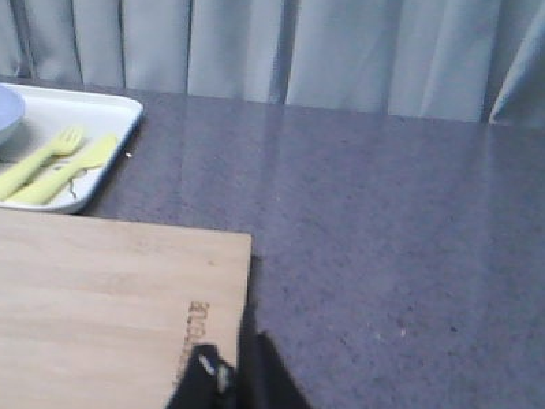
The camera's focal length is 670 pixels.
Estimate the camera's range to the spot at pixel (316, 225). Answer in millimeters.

496 millimeters.

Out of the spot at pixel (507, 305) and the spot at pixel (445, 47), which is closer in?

The spot at pixel (507, 305).

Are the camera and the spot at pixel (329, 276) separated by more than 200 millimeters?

Yes.

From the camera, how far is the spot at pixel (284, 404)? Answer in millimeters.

90 millimeters.

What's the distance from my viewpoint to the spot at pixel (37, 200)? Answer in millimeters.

458 millimeters.

